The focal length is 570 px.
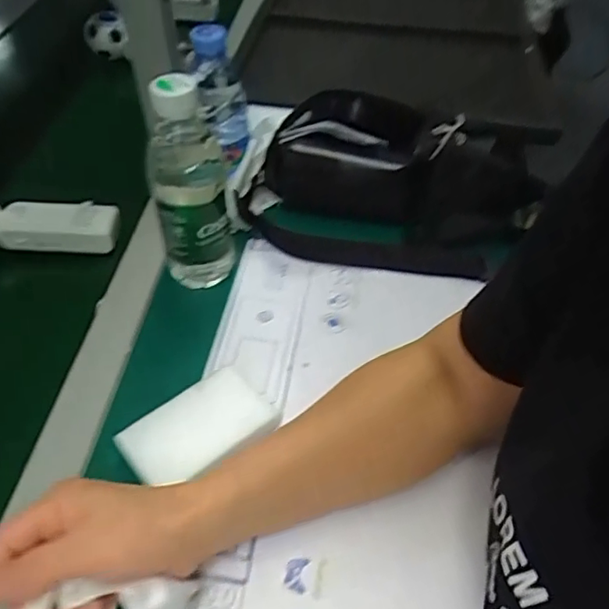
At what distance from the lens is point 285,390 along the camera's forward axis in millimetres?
452

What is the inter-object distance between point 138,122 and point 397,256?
28.90 inches

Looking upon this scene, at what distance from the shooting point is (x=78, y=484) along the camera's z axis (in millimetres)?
322

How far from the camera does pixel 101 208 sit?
1.842 feet

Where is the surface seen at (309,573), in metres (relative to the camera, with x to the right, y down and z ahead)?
(0.003, 0.172, 0.363)

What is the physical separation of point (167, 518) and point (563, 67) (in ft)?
4.996

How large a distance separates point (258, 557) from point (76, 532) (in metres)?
0.119

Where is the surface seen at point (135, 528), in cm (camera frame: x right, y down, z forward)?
(-9.2, 12.2, 30.8)

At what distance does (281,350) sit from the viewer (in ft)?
1.555

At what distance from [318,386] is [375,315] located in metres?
0.090

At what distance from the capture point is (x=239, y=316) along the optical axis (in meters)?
0.492

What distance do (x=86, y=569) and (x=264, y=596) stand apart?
114 mm

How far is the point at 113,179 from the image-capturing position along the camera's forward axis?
1.211m

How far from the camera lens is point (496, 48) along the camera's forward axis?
0.832 m

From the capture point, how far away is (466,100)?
0.784 meters

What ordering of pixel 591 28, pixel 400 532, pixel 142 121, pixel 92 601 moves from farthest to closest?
pixel 591 28 → pixel 142 121 → pixel 400 532 → pixel 92 601

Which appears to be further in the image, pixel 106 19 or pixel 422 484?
pixel 106 19

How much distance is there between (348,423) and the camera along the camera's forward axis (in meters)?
0.363

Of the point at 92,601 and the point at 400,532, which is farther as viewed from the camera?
the point at 400,532

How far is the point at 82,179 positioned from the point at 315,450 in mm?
939

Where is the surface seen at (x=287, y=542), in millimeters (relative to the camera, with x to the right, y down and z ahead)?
(-11, 156, 372)

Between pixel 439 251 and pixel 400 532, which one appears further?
pixel 439 251

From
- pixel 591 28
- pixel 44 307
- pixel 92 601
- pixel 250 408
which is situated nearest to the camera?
pixel 92 601
